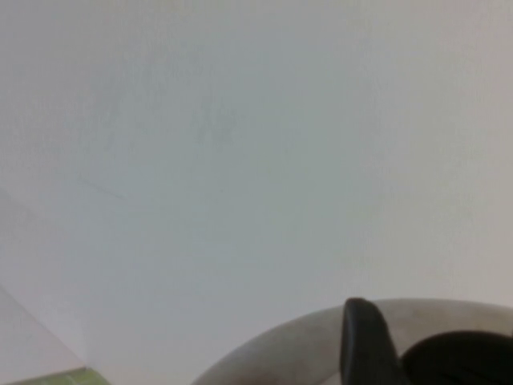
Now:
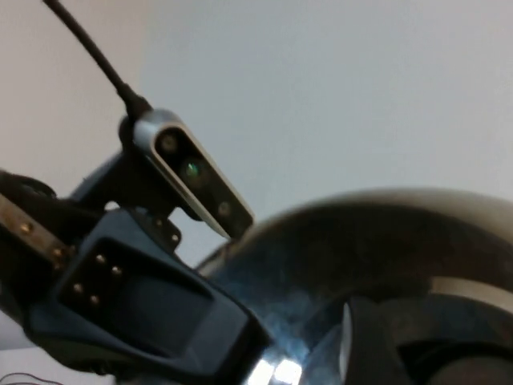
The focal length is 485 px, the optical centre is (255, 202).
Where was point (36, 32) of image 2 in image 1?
out of view
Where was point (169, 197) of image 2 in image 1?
moved
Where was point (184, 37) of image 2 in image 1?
out of view
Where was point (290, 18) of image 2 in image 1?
out of view
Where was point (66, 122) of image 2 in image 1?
out of view
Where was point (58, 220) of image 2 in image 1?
moved
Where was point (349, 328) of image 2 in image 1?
on the gripper
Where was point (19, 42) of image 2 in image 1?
out of view
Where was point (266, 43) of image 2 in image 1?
out of view
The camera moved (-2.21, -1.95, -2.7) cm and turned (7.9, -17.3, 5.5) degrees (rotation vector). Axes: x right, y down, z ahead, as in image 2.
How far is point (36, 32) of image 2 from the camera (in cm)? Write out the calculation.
Same point in image 1: out of view, so can't triangulate
Estimated depth ≈ 80.5 cm
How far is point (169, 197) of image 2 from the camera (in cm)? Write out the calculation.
Same point in image 1: it moved, so can't triangulate
Estimated depth ≈ 21.5 cm
